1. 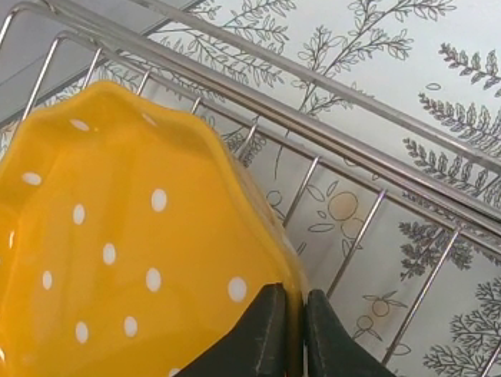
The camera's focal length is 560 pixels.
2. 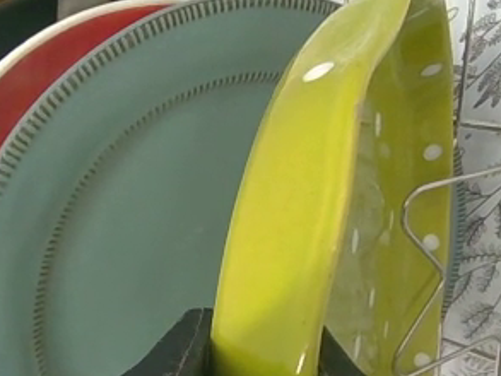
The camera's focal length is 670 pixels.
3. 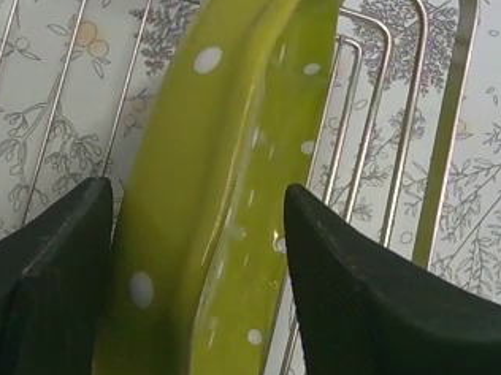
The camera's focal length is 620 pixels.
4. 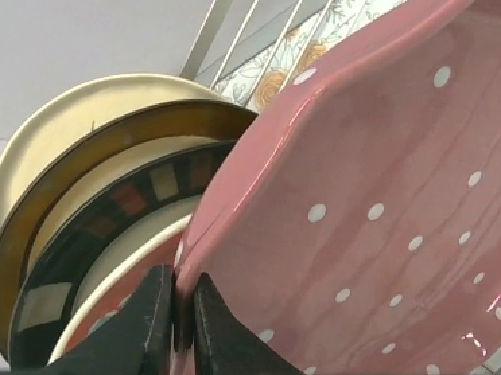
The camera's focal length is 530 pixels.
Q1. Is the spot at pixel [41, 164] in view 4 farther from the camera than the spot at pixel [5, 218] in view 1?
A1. Yes.

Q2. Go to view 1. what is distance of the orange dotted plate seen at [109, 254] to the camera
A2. 20.8 centimetres.

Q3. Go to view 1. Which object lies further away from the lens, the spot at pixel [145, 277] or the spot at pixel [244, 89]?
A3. The spot at pixel [244, 89].

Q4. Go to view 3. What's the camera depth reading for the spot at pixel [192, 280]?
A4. 12.9 centimetres.

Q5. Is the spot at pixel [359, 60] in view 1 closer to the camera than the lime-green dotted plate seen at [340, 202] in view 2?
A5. No.

